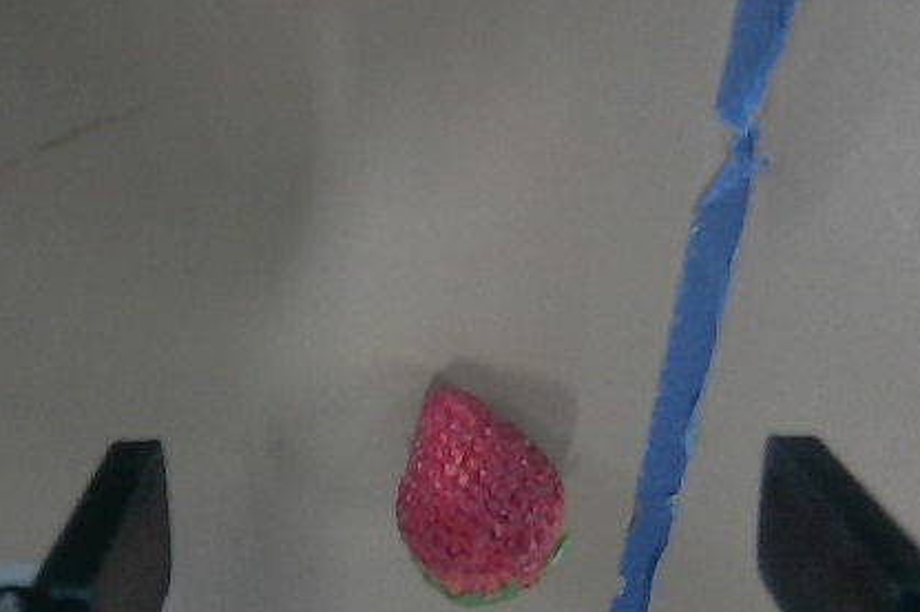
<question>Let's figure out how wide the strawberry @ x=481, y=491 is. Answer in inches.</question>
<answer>1.2in</answer>
